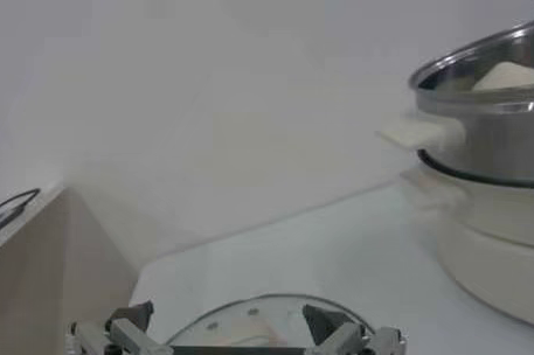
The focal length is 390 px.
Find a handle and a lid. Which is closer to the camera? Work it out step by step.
Handle: pixel (418, 130), depth ≈ 32.9 cm
Lid: pixel (261, 321), depth ≈ 46.8 cm
Comparison: 32.9 < 46.8
Closer to the camera: handle
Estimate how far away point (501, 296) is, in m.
0.350
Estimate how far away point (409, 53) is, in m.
0.594
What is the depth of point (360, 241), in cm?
56.2
